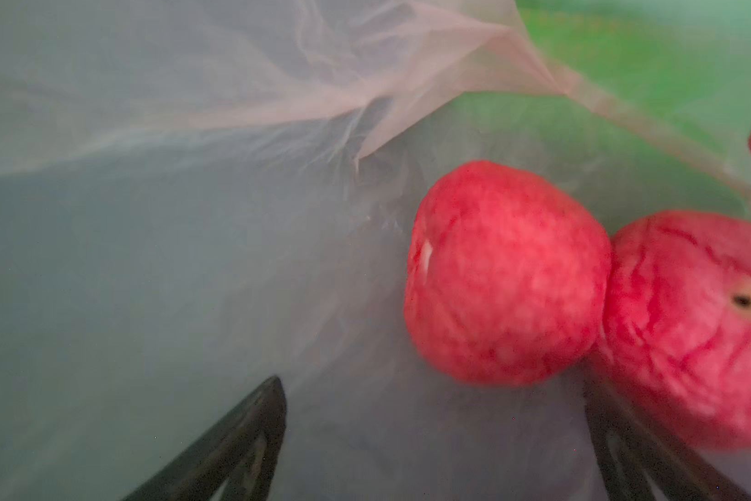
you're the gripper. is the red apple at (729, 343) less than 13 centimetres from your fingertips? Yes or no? Yes.
